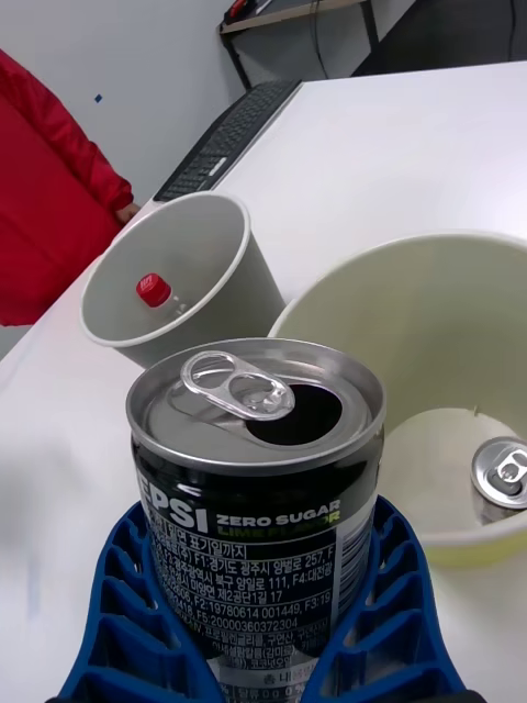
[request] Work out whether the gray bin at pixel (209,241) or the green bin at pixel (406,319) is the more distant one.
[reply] The gray bin.
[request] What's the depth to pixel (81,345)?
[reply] About 838 mm from the camera.
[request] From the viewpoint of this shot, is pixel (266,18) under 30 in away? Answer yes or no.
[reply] No
